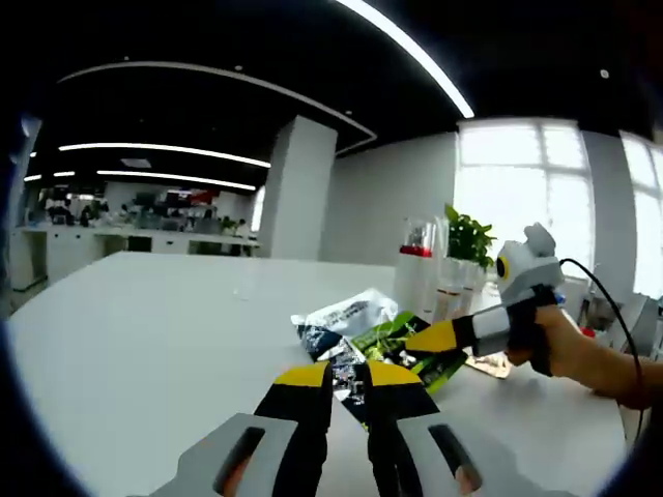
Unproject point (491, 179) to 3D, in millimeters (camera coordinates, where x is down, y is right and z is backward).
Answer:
(-910, 1650, -1897)

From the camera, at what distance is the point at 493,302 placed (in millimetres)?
624

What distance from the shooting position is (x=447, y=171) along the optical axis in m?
2.276

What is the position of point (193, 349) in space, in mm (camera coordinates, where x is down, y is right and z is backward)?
(88, -149, -170)

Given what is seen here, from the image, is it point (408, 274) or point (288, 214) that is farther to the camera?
point (288, 214)

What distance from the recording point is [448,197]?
2.270 m

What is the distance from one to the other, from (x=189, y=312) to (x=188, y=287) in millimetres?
132

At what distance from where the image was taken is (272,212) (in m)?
2.655

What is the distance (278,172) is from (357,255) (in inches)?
66.00

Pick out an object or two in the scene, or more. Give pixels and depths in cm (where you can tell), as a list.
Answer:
- potted plant [468, 233]: 84.0 cm
- white table [155, 331]
- bottles [420, 264]: 27.0 cm

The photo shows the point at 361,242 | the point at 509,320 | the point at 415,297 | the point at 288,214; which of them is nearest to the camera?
the point at 509,320

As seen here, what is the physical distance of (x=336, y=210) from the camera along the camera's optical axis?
12.443ft

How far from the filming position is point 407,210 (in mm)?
2700

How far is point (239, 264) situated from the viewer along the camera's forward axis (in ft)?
2.294

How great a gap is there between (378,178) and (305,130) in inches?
50.89

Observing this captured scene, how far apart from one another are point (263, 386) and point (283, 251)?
2.624 m

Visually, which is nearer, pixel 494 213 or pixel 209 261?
pixel 209 261

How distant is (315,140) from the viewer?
271.1 cm
